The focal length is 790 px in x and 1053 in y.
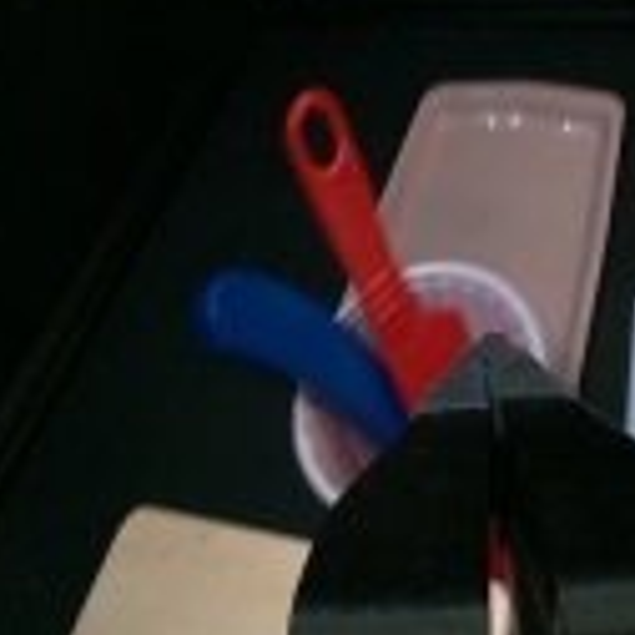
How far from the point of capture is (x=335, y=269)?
51.4cm

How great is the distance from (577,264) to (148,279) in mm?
286

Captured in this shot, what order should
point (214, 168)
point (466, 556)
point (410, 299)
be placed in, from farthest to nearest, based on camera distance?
point (214, 168) → point (410, 299) → point (466, 556)

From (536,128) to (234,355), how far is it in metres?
0.324

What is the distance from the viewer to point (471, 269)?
0.328 metres

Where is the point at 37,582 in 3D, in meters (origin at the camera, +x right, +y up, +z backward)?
(-0.144, -0.103, -0.448)

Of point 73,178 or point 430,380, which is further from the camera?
point 73,178

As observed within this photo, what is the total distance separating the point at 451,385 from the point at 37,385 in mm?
438

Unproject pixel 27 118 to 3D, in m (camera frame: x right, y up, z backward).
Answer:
(-0.175, 0.092, -0.513)

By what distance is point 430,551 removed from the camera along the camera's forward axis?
0.082m

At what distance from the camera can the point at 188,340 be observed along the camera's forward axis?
20.33 inches

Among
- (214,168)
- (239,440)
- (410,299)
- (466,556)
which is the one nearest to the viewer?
(466,556)

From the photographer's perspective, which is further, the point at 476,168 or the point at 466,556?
the point at 476,168

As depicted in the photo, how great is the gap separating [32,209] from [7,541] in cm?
15.2

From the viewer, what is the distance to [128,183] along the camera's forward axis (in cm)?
59.4

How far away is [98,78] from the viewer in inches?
22.17

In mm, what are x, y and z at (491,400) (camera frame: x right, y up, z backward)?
(27, -10, -119)

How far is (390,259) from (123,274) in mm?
294

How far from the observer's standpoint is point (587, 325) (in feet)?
1.375

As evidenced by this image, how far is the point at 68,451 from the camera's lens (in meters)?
0.494

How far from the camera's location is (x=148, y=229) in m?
0.589

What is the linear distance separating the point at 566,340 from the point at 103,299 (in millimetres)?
307

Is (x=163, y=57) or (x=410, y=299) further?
(x=163, y=57)
